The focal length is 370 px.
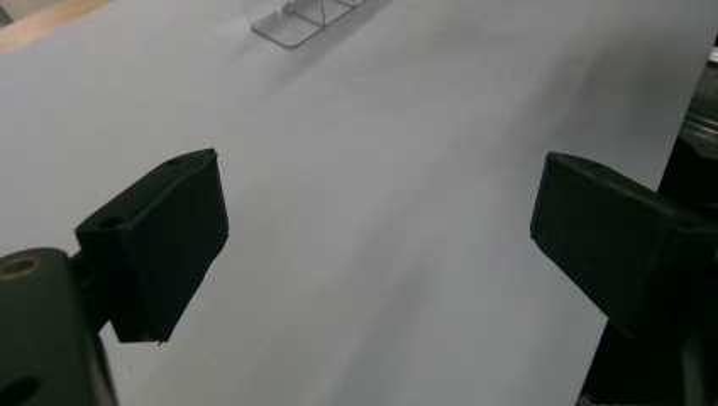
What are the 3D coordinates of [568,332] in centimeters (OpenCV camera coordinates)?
(10.4, 6.5, 18.2)

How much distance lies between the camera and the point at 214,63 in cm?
31.3

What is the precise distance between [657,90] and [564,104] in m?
0.08

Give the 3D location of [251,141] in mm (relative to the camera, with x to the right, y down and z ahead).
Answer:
(-77, -44, 261)

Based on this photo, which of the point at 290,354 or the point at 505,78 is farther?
the point at 505,78

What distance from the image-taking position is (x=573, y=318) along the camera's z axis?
186 millimetres

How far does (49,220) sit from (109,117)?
0.09 m

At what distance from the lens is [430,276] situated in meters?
0.20

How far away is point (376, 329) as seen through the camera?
18.6 centimetres

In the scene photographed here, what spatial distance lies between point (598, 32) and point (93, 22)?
1.549 feet

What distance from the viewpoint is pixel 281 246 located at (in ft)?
0.70

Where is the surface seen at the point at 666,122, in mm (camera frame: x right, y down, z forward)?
(221, -58, 262)

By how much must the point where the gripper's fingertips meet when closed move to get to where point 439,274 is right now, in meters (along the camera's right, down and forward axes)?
(0.039, 0.044, 0.094)

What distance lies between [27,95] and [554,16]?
0.46 m

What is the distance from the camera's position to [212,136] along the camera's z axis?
265 mm

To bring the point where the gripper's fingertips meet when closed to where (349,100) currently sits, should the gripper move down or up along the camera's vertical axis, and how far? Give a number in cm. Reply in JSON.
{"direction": "up", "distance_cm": 7.4}

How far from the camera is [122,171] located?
0.814ft

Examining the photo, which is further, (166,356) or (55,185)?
(55,185)

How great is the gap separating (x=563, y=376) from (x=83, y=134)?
1.123 feet

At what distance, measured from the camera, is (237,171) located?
0.806ft

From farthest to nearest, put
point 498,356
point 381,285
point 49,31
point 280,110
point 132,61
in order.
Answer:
1. point 49,31
2. point 132,61
3. point 280,110
4. point 381,285
5. point 498,356

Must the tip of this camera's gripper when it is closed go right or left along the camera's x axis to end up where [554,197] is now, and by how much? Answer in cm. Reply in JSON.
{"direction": "right", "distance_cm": 4.4}

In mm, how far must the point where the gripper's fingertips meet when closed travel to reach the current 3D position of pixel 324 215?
120

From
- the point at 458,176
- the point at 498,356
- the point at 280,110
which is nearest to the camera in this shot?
the point at 498,356

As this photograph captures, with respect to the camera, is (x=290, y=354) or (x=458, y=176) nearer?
(x=290, y=354)

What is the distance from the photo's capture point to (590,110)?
0.27 m

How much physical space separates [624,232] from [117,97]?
1.124ft
